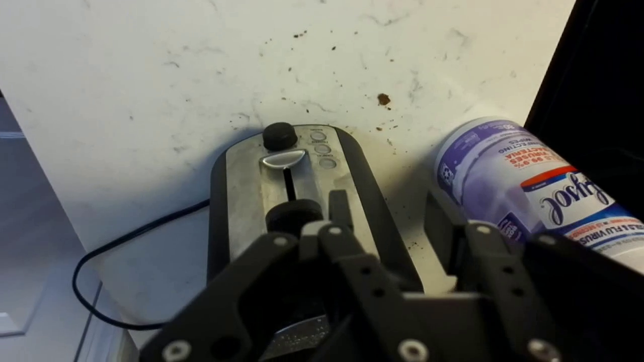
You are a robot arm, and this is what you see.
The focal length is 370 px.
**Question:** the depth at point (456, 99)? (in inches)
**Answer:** 14.8 inches

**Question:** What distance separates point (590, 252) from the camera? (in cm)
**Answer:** 11.3 centimetres

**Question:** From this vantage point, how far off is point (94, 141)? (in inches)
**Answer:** 12.8 inches

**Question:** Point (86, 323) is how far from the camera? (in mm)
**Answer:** 576 millimetres

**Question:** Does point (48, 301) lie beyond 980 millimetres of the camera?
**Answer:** no

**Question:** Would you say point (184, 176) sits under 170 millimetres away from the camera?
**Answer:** no

